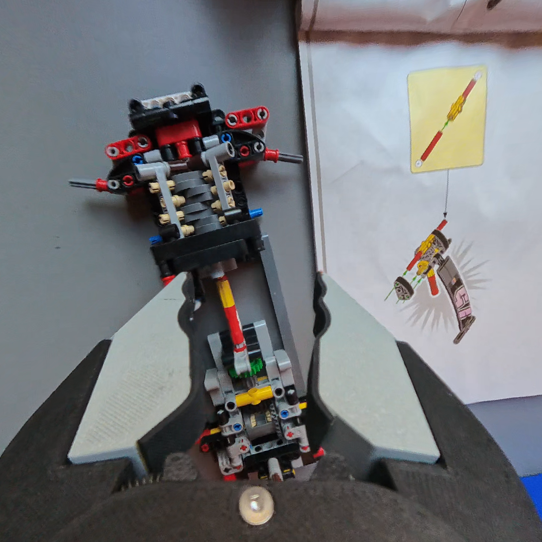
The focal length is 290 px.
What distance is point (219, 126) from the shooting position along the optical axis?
0.541 feet

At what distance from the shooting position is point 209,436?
182mm

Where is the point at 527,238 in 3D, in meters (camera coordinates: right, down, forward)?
(0.180, -0.020, 0.222)

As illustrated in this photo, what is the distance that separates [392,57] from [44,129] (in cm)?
20.9

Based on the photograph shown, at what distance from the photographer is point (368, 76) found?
0.641 ft

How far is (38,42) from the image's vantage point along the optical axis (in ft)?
0.558

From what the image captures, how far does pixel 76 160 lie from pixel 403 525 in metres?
0.219

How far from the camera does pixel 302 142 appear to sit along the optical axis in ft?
0.648

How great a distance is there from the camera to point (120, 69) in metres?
0.178

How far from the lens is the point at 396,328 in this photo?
0.708ft

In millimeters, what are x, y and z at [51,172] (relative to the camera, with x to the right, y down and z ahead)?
(-131, -56, 176)

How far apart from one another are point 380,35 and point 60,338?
273mm

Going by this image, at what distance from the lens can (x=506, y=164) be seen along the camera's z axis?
0.214m

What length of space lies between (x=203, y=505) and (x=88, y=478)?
2.5cm

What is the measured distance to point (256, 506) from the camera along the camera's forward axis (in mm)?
48

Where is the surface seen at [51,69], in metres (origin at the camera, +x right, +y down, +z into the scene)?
(-0.123, -0.110, 0.172)

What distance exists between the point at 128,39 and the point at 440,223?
0.221m
